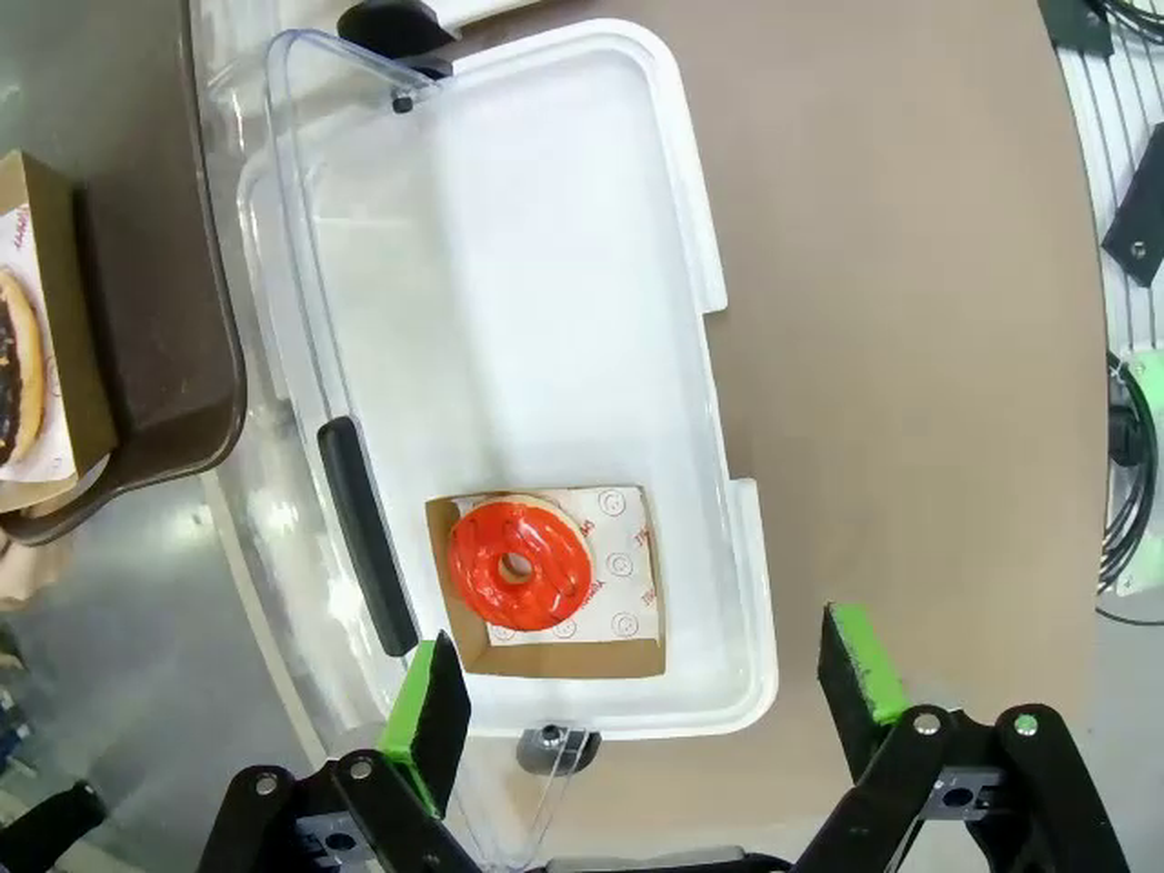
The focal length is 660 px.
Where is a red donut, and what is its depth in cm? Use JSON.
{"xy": [535, 595], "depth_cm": 40.8}
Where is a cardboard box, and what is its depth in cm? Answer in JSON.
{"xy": [615, 659], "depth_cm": 42.3}
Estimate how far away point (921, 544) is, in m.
0.384
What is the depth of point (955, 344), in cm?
35.0
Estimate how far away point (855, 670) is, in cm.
11.3
